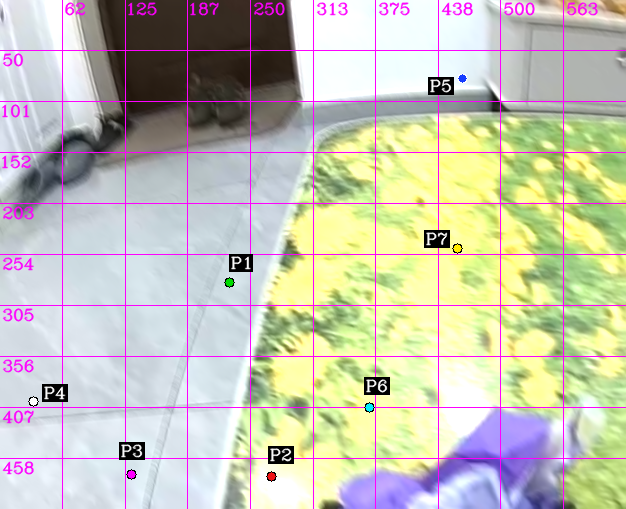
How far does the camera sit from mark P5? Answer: 1627 mm
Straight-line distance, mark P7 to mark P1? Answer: 896 mm
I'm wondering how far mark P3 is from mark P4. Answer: 354 mm
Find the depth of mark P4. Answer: 930 mm
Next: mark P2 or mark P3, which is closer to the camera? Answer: Mark P2
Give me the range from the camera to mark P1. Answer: 1092 mm
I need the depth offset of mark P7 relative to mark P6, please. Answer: 65 mm
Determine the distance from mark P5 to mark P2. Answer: 1688 mm
